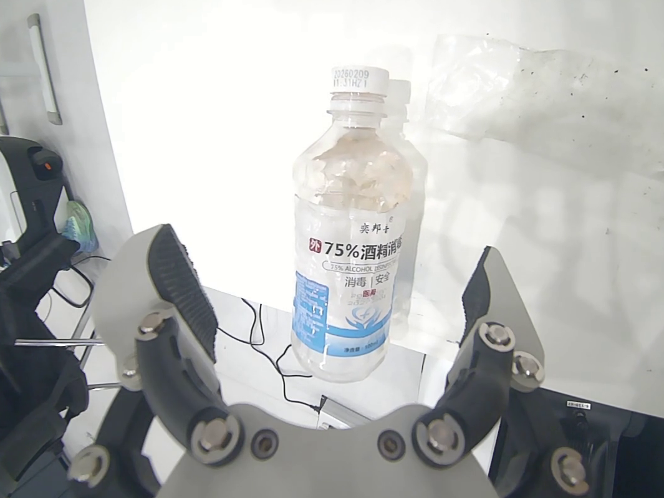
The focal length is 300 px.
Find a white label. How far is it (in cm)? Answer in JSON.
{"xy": [345, 253], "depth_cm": 15.3}
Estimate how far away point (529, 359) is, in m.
0.08
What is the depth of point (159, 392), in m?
0.07
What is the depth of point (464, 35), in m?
0.15
